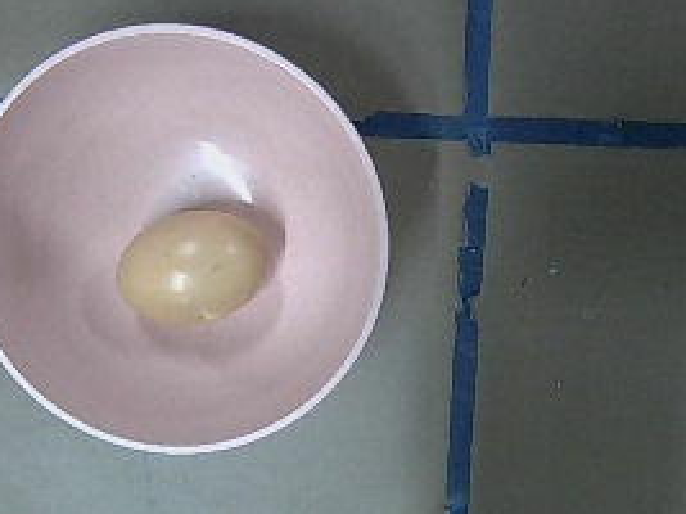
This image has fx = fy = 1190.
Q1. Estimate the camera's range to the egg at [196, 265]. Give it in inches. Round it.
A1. around 16 in

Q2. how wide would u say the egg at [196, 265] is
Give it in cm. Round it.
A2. around 4 cm

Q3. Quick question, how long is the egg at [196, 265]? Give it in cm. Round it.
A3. around 6 cm

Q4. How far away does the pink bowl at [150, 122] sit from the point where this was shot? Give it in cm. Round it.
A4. around 43 cm

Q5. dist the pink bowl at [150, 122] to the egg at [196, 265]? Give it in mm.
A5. around 59 mm

